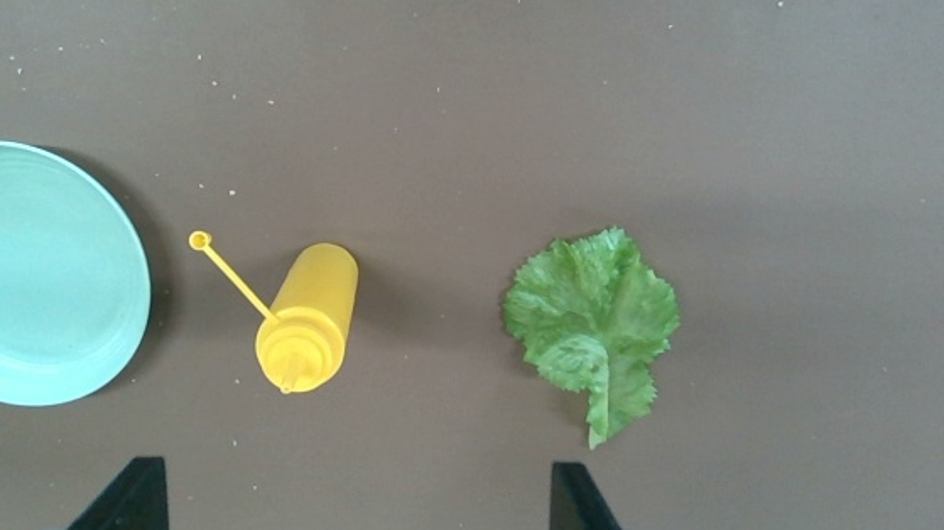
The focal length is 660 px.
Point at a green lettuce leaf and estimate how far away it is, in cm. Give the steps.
Position in the image: (590, 311)
Endpoints: (543, 252), (654, 397)
Apparent span = sqrt((654 - 543)^2 + (397 - 252)^2) = 183 px
True span: about 14.2 cm
Depth = focal length * true span / apparent span = 660 * 14.2 / 183 = 51.2 cm
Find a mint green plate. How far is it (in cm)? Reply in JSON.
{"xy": [10, 265], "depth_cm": 48.6}
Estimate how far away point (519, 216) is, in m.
0.473
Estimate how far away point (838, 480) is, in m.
0.517
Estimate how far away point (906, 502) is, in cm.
52.0
